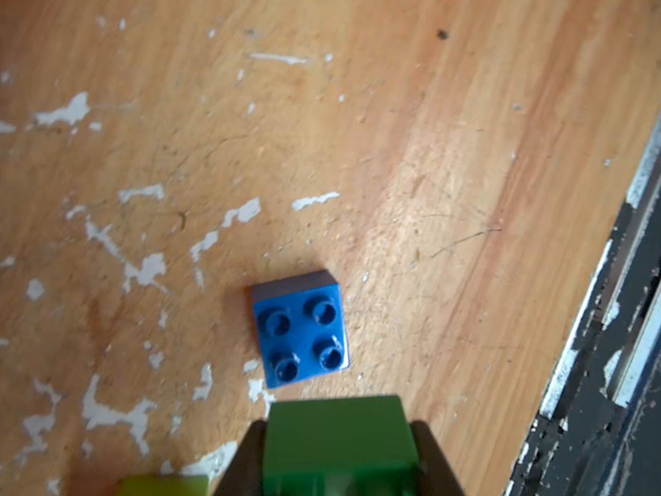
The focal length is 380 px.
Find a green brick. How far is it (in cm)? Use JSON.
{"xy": [339, 462], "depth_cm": 7.4}
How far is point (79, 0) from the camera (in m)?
0.12
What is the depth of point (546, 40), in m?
0.17
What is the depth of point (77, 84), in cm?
12.5
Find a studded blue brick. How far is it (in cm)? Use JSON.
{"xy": [297, 303], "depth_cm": 13.6}
